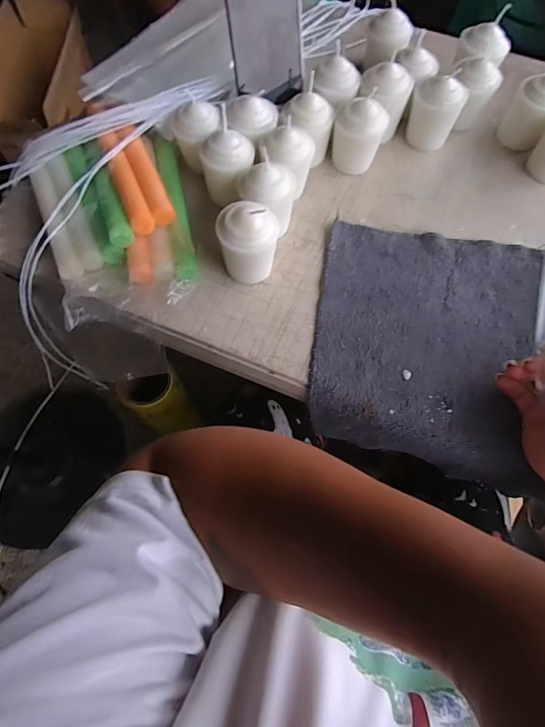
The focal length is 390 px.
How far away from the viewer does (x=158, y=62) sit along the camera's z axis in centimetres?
46.4

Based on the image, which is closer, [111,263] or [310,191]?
[111,263]

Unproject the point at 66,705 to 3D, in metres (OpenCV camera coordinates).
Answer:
(-0.072, 0.120, 0.138)

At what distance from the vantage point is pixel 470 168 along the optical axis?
48.8 centimetres

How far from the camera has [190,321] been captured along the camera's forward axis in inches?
15.55

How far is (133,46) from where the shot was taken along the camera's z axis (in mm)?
467

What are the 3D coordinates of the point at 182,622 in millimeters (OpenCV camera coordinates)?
(-40, 117, 178)

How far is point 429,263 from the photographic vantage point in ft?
1.391

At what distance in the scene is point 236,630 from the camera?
0.197m

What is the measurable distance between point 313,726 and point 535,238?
49.2 cm

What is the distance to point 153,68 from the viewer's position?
46.0cm

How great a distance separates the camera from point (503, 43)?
1.551ft

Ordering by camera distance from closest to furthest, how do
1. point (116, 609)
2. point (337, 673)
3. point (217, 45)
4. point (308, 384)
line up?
point (116, 609), point (337, 673), point (308, 384), point (217, 45)

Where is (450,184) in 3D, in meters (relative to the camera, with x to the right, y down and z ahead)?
(0.215, -0.216, 0.476)

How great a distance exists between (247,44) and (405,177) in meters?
0.227

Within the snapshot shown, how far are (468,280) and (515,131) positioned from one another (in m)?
0.221

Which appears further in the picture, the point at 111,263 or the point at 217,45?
the point at 217,45

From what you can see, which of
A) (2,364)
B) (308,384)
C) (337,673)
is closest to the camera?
(337,673)

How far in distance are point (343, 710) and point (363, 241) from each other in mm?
393

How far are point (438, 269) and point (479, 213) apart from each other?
0.107m

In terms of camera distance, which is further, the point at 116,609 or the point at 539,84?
the point at 539,84

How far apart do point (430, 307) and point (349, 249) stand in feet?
0.347

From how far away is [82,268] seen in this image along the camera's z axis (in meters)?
0.403
